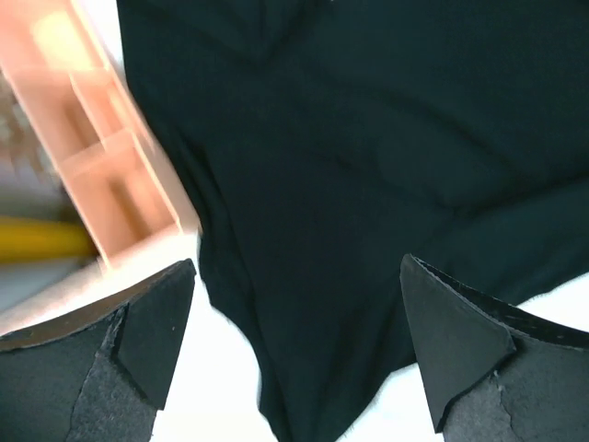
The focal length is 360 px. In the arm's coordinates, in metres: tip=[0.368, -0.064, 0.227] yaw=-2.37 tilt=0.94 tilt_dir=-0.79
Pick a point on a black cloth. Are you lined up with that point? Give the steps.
Black cloth: at (342, 137)
Going straight down, the gripper lands at: (301, 255)
Offset right in the image ≈ 0.042 m
Offset up in the image ≈ 0.116 m
Image right, in the arm's axes = (cos(yaw), sin(yaw)) = (cos(-2.37), sin(-2.37)) = (-0.717, -0.697)
Image up, in the arm's axes = (-sin(yaw), cos(yaw)) = (0.697, -0.717)
Move = offset right × image right + offset up × image up = 0.042 × (-0.717, -0.697) + 0.116 × (0.697, -0.717) = (0.051, -0.112) m
Target = tip + move = (0.368, -0.064) + (0.051, -0.112) = (0.419, -0.176) m
Distance to move = √(0.051² + (-0.112)²) = 0.123 m
Lined up (within 0.02 m)? 0.123 ≥ 0.02, so no
